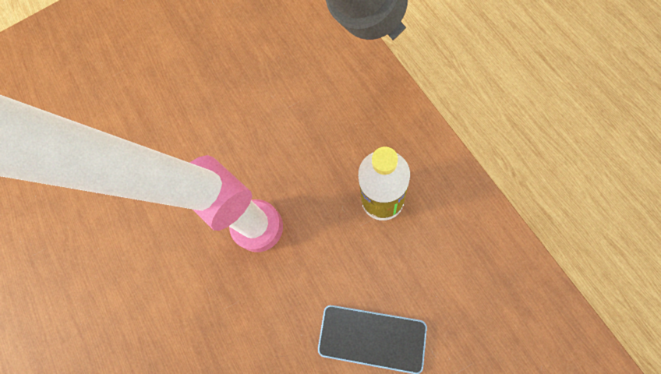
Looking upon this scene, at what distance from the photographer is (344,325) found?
0.589 meters

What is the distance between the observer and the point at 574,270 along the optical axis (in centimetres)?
127.2

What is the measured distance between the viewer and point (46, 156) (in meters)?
0.244

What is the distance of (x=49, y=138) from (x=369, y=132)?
1.632 ft

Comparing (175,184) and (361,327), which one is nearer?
(175,184)

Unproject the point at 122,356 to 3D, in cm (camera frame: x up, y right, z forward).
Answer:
(-25.0, -30.7, 61.6)

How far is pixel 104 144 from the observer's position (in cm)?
28.7

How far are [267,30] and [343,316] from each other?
518 millimetres

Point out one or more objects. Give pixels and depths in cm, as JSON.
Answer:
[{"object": "phone", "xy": [372, 339], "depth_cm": 58.0}, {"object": "bottle", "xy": [383, 183], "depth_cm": 50.4}]

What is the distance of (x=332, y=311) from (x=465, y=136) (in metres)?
1.022

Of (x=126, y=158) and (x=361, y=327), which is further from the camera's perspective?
(x=361, y=327)

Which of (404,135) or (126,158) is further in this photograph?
(404,135)

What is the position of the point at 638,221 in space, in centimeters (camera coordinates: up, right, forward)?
(-10.8, 95.7, 129.5)

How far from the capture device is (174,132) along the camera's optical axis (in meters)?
0.720

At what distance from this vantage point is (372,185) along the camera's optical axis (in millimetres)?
512

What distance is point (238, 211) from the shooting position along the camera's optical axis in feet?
1.552

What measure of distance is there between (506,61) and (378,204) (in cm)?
121.0

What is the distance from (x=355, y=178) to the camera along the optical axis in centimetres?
66.1
